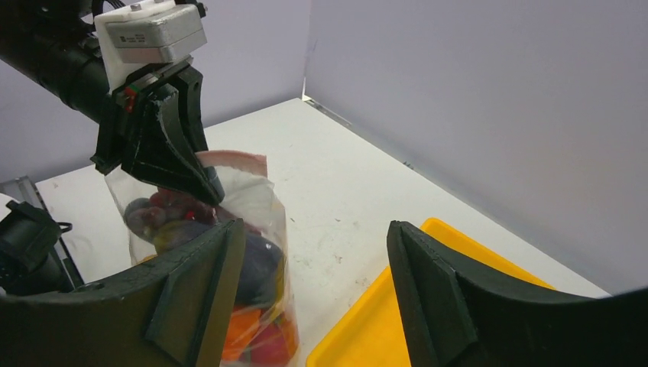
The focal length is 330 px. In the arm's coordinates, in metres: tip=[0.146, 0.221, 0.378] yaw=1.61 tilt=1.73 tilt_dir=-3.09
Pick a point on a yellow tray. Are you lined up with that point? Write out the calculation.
Yellow tray: pixel (363, 342)
Spot straight below the gripper: below the image
Gap right in the image ≈ 0.111 m
Gap up in the image ≈ 0.117 m
Image right, in the arm's axes = (cos(yaw), sin(yaw)) = (cos(1.61), sin(1.61)) = (-0.039, 0.999)
Image up, in the arm's axes = (-sin(yaw), cos(yaw)) = (-0.999, -0.039)
Move = gap right * image right + gap up * image up = 0.111 * (-0.039, 0.999) + 0.117 * (-0.999, -0.039) = (-0.121, 0.106) m
Target = tip + move = (0.146, 0.221) + (-0.121, 0.106) = (0.025, 0.327) m
Distance to move = sqrt((-0.121)^2 + 0.106^2) = 0.161 m
Lined up (within 0.02 m)? 0.161 >= 0.02, so no
